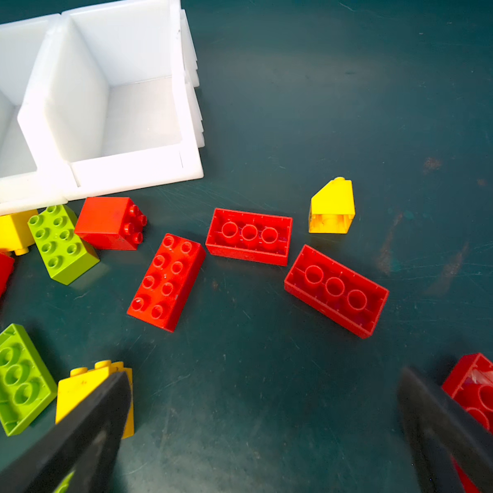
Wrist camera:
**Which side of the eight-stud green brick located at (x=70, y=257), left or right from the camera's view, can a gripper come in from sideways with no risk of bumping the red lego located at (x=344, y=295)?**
Left.

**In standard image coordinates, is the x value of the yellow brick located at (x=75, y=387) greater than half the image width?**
No.

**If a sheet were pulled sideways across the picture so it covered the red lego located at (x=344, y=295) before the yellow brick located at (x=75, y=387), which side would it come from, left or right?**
Right.

